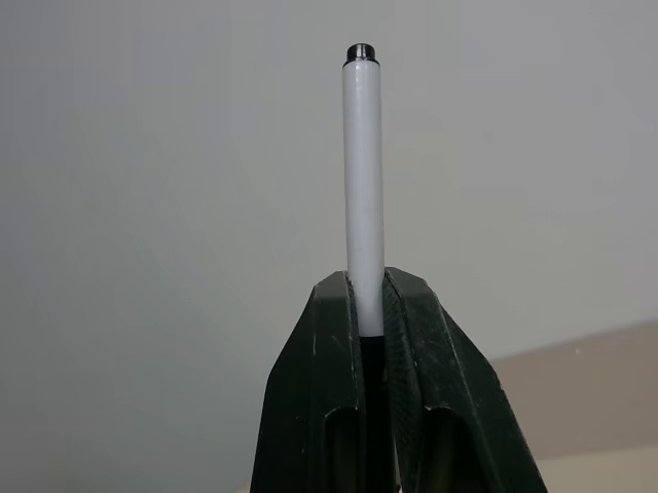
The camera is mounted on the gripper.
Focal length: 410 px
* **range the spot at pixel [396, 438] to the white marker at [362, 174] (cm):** 5.5
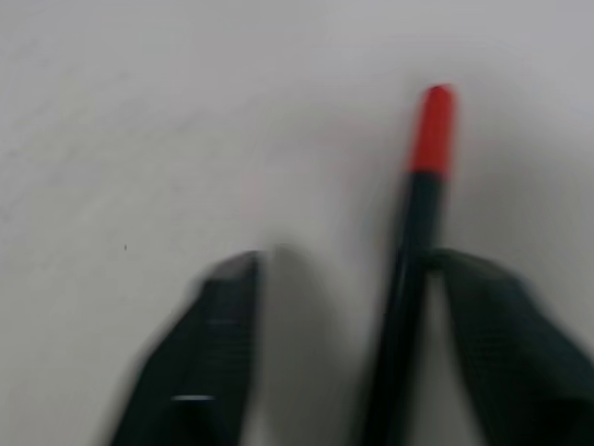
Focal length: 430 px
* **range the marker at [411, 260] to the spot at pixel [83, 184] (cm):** 10.5
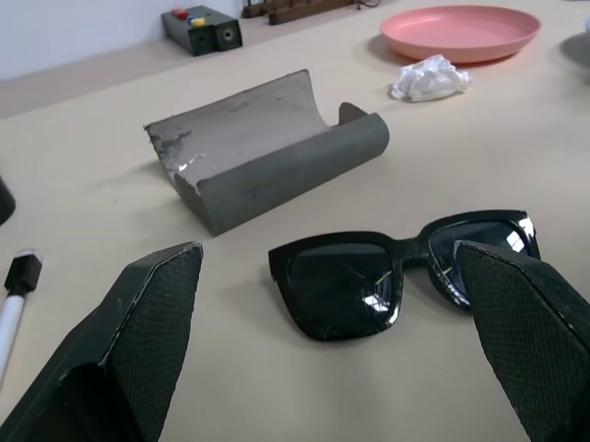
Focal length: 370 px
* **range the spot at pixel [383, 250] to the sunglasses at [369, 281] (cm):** 1.8
